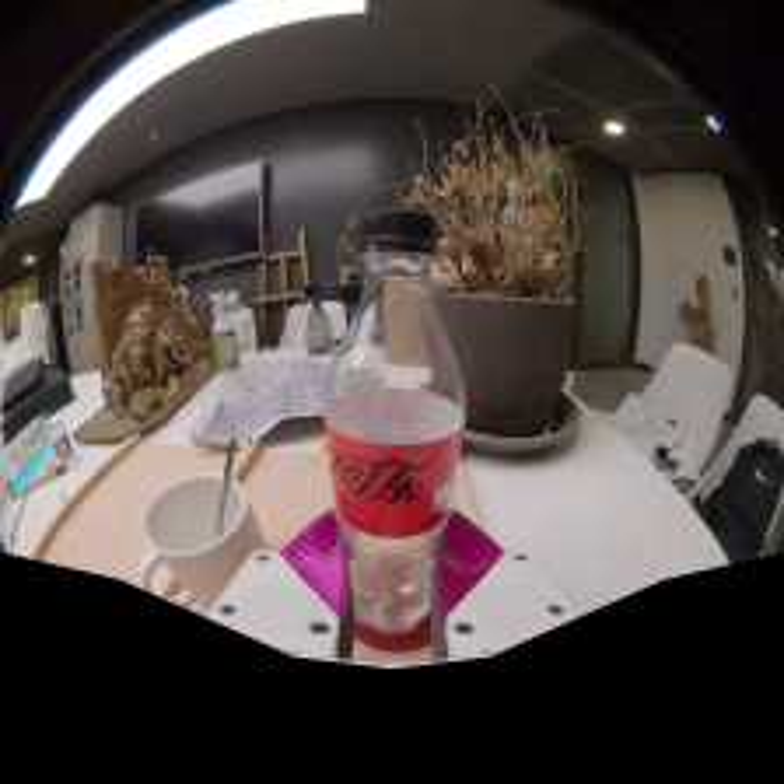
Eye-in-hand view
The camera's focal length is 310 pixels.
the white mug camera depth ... 181 millimetres.
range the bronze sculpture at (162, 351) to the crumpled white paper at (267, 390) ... 289 millimetres.
